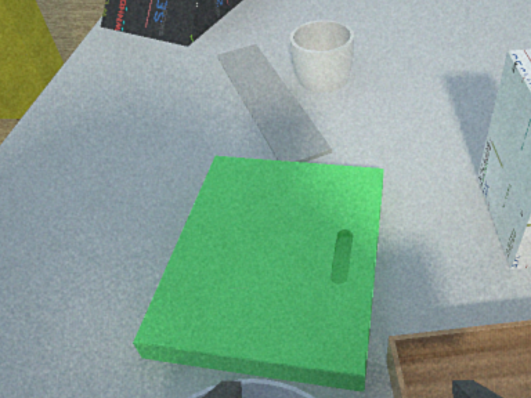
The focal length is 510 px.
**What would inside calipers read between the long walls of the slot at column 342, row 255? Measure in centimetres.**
0.8 cm

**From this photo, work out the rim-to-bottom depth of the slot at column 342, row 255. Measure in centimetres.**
0.5 cm

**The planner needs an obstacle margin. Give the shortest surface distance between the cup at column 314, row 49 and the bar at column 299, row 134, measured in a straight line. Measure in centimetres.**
1.0 cm

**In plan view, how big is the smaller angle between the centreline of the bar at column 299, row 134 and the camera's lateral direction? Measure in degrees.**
70 deg

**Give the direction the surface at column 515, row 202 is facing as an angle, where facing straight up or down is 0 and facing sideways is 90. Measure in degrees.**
90 deg

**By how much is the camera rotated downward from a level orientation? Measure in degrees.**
47 deg

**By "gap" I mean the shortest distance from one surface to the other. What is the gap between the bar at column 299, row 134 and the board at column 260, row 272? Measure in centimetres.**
0.7 cm

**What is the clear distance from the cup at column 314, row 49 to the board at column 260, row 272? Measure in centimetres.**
8.4 cm

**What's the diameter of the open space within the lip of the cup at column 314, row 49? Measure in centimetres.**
4.0 cm

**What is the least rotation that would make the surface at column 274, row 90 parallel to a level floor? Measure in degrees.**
0 deg

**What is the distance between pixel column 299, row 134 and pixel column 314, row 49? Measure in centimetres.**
8.7 cm

